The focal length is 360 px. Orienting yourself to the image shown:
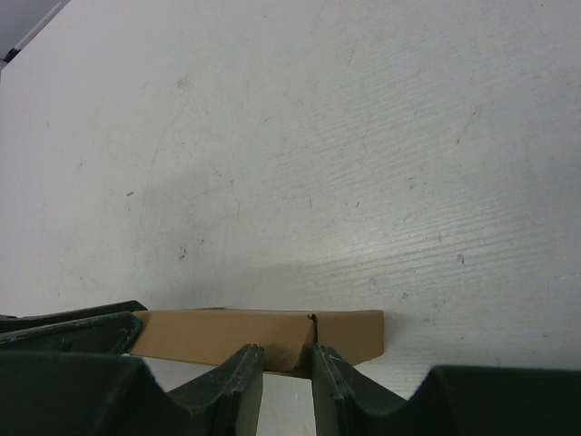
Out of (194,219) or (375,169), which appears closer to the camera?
(375,169)

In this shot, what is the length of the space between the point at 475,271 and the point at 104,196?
0.374 meters

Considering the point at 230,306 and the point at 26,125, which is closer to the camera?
the point at 230,306

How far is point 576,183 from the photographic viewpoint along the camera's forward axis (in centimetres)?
16.8

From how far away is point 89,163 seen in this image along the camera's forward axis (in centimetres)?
42.8

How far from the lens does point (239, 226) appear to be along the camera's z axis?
28.1 centimetres

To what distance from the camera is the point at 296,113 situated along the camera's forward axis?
0.265 metres

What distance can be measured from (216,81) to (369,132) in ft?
0.529

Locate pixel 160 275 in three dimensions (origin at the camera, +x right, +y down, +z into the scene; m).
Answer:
(-0.118, 0.054, 0.327)

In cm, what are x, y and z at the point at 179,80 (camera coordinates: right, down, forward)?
(-10.8, -13.5, 35.1)

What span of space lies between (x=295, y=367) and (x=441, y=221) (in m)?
0.118

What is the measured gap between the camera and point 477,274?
0.186 m

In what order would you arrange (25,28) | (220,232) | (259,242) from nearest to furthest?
1. (259,242)
2. (220,232)
3. (25,28)

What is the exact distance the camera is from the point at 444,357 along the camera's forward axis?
0.189 meters

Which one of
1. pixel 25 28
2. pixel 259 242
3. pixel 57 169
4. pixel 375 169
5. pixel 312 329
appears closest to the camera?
pixel 312 329

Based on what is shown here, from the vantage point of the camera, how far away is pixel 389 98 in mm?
226

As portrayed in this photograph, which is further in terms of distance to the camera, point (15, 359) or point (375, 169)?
point (375, 169)

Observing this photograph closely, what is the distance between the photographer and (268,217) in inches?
10.50

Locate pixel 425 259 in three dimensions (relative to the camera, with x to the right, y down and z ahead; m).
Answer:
(0.077, 0.024, 0.201)

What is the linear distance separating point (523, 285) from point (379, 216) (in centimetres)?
8.2

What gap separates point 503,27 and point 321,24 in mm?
123

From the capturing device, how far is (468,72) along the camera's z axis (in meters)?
0.201

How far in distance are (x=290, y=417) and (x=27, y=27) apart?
0.778 meters
